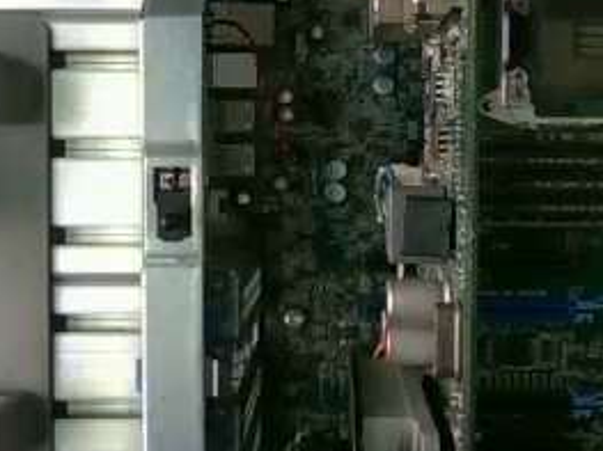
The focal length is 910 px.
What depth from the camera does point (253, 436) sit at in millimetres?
346

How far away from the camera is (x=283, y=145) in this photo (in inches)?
15.05

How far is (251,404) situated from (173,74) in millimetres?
147

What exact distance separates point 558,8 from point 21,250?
0.26m

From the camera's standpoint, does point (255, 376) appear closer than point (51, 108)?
Yes

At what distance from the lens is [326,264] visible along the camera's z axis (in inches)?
15.40

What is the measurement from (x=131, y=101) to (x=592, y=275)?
0.22 meters

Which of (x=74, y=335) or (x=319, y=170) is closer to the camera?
(x=319, y=170)

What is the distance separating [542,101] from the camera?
0.38m

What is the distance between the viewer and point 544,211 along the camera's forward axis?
1.261ft

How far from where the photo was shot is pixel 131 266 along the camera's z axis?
41.3 centimetres

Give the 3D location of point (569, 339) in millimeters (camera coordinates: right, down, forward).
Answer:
(117, 50, 389)

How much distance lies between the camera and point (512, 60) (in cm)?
38.1

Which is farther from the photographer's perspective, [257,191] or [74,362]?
[74,362]

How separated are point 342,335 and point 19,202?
156mm

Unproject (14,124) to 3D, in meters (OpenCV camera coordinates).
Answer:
(-0.127, -0.045, 0.408)

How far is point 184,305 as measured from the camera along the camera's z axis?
0.24 metres

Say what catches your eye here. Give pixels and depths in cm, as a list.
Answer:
- gpu (429,310): 14.1 cm
